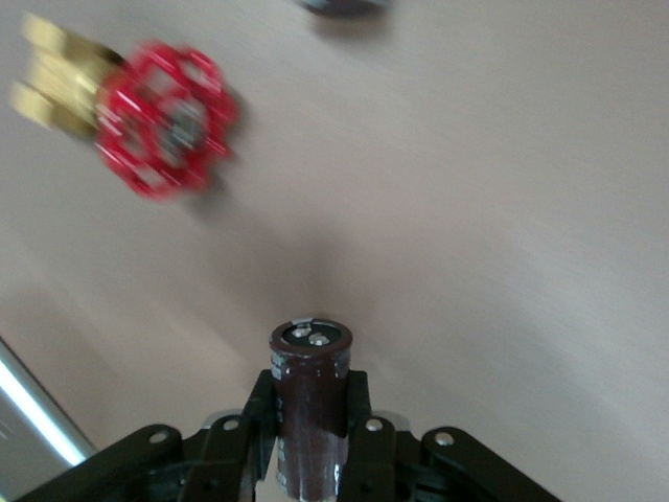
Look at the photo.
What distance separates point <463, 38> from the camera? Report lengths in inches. Somewhere near 5.8 in.
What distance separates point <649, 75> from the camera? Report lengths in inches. Somewhere near 5.7 in.
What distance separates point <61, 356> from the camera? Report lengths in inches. Somewhere near 7.6 in.
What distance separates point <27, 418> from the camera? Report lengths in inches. Somewhere near 7.5 in.
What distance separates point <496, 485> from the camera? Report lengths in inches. Somewhere near 3.6 in.
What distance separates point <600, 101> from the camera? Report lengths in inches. Somewhere near 5.9 in.
